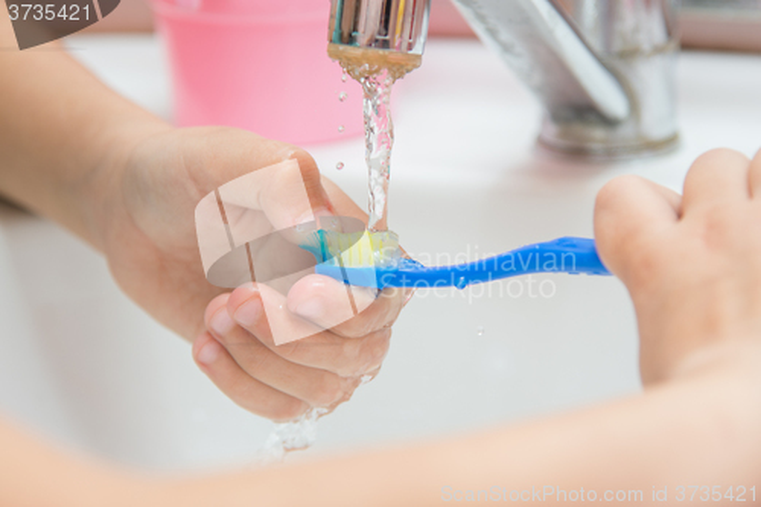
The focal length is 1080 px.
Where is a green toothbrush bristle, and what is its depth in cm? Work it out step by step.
Pixel: (361, 248)
Opposite edges: (321, 245), (399, 250)
Size in pixels = √((399 - 321)² + (250 - 245)²) = 78 px
Real size ≈ 2.3 cm
Distance = focal length × real size / size in pixels = 1080 × 2.3 / 78 = 31.8 cm
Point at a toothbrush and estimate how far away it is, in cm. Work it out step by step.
Pixel: (410, 273)
Opposite edges: (300, 245), (604, 267)
Size in pixels = √((604 - 300)² + (267 - 245)²) = 305 px
Real size ≈ 9.0 cm
Distance = focal length × real size / size in pixels = 1080 × 9.0 / 305 = 31.9 cm
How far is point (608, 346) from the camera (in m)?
0.37
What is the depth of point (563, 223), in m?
0.36
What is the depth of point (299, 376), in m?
0.36
